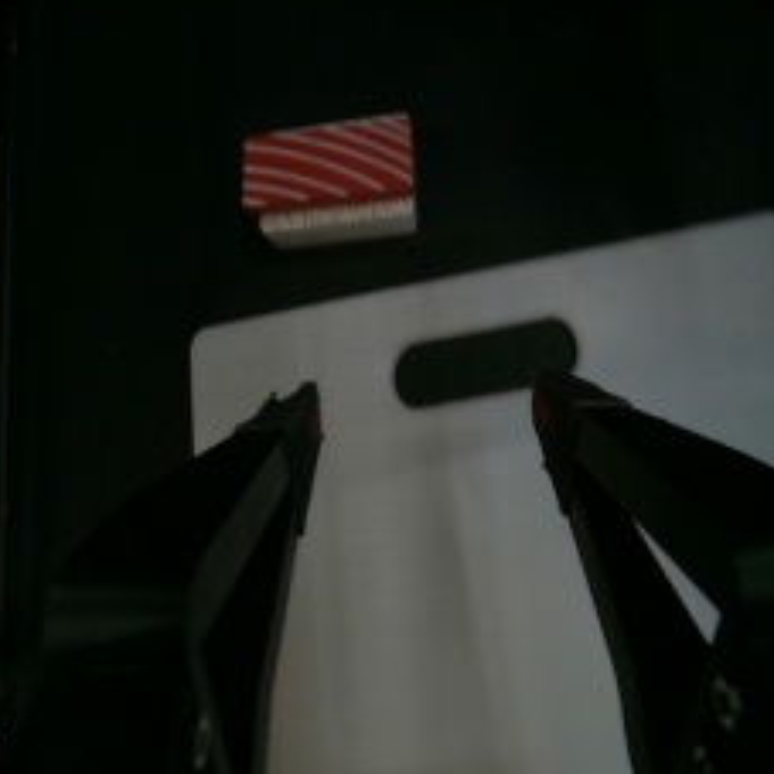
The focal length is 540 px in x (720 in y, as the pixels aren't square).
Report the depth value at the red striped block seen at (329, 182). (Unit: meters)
About 0.246 m.

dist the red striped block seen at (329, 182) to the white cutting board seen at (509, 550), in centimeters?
About 14.7 cm.

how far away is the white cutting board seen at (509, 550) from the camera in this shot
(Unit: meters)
About 0.232 m.

